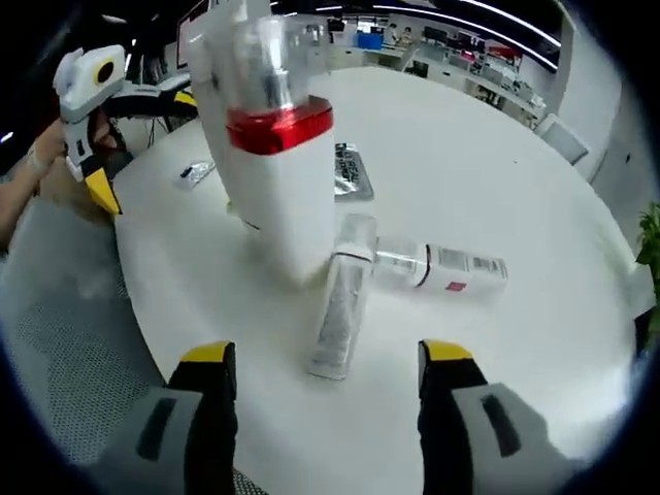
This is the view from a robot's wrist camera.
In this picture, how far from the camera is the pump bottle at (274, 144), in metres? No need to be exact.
0.07m
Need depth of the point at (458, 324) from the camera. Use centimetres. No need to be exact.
14cm
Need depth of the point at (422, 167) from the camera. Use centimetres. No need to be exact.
26cm
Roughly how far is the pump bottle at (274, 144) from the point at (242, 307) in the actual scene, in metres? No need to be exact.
0.13m
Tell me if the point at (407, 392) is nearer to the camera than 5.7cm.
no
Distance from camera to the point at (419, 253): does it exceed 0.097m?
yes
